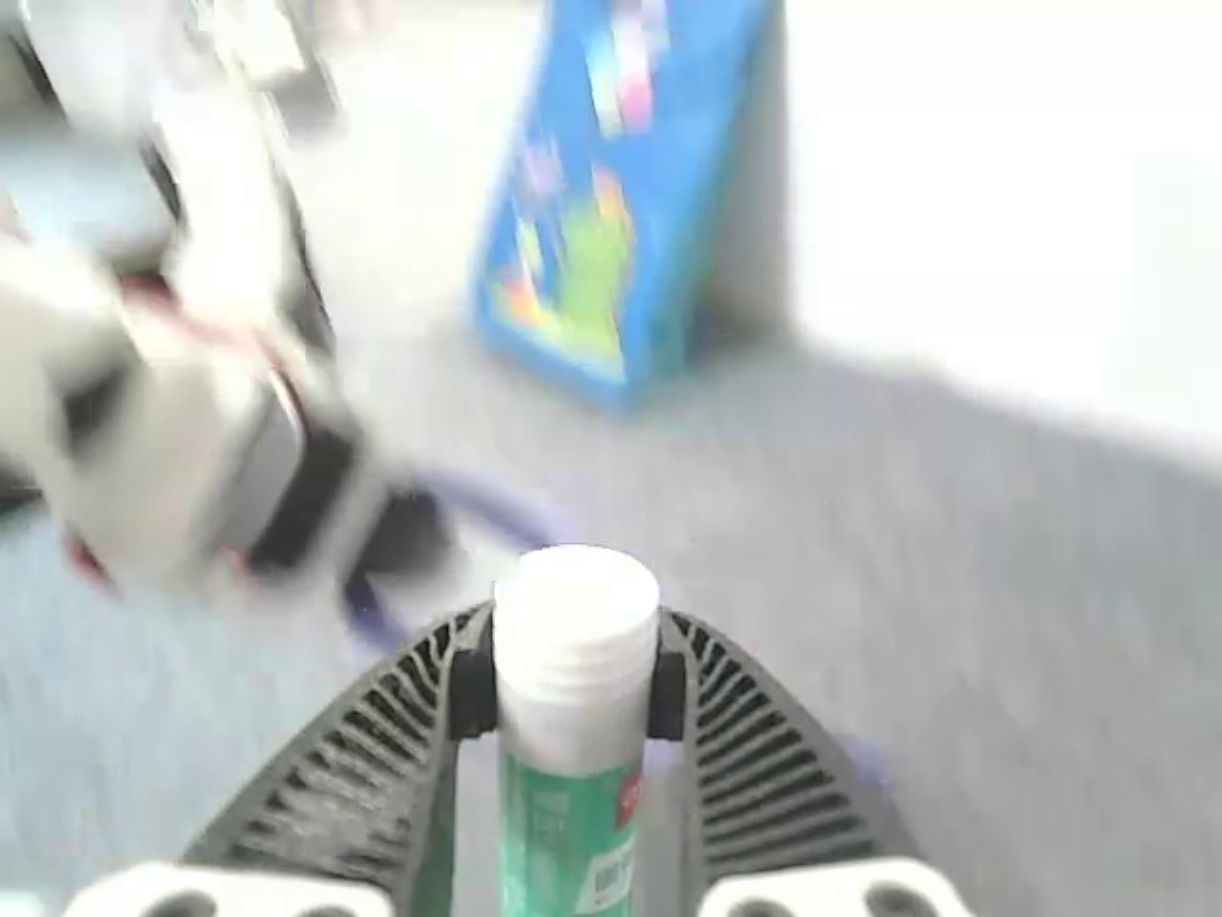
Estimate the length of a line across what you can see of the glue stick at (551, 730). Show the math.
True size ≈ 2.2 cm
Opposite edges: (499, 730), (646, 730)
Apparent size = 646 - 499 = 147 px
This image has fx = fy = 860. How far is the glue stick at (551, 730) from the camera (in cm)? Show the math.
Distance = focal length · true size / apparent size = 860 · 2.2 / 147 = 12.9 cm
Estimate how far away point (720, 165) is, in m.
0.573
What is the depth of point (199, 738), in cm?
40.4
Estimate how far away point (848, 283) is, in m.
0.593
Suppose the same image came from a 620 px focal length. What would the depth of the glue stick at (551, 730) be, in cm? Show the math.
Distance = focal length · true size / apparent size = 620 · 2.2 / 147 = 9.3 cm
